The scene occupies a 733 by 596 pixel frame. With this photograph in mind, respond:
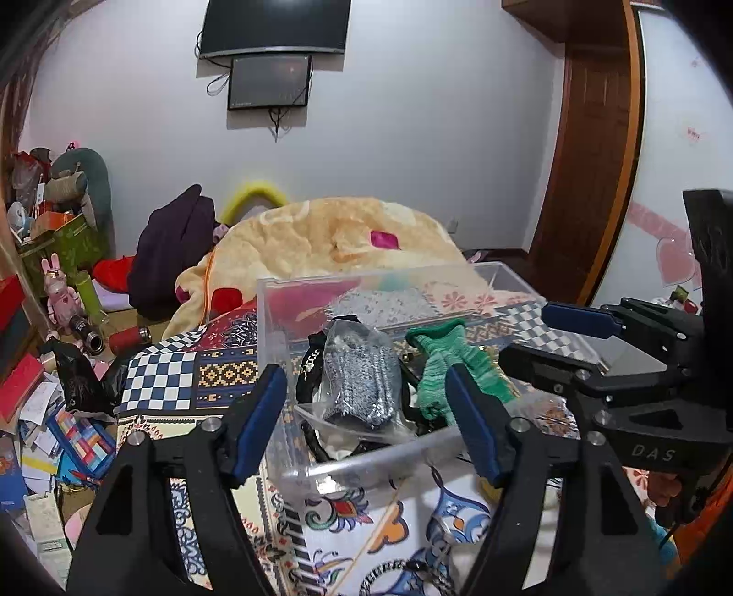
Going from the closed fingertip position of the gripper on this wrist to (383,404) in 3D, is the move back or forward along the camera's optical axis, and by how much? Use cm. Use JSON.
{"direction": "forward", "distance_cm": 3.6}

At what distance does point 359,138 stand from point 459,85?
759mm

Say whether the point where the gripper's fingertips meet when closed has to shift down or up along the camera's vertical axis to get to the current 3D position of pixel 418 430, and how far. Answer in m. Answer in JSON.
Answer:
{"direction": "down", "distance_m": 0.054}

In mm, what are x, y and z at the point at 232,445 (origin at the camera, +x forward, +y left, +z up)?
(66, 39, -43)

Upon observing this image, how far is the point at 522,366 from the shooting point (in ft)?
0.405

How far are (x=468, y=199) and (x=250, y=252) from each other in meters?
1.627

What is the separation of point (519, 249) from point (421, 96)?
63.33 inches

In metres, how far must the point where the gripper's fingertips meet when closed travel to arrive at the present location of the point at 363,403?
0.045

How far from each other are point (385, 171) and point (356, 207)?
34.41 inches

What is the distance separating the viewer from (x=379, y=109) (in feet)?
4.283

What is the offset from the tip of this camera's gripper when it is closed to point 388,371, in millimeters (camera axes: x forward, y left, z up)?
(57, -15, -17)

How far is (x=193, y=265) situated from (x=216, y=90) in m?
1.053

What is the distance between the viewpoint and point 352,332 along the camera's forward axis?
21.6cm

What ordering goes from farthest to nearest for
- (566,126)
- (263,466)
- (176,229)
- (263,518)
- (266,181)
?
(566,126) > (266,181) > (176,229) > (263,466) > (263,518)

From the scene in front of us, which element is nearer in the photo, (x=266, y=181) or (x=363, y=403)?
(x=363, y=403)

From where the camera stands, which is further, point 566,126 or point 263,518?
point 566,126

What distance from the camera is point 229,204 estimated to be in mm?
1333

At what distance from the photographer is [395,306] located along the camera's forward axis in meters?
0.281

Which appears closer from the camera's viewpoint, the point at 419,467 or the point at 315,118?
the point at 419,467

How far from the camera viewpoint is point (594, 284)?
1071 mm

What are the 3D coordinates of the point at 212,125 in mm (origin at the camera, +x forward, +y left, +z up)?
(1076, 781, 863)

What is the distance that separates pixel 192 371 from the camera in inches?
8.85

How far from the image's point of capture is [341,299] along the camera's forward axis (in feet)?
0.833

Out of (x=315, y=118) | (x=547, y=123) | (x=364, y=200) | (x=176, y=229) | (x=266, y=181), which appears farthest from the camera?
(x=547, y=123)

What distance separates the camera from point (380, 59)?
1.126 m

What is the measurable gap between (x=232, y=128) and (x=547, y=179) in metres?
2.303

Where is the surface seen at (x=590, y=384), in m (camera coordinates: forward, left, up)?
(0.084, -0.091, -0.036)
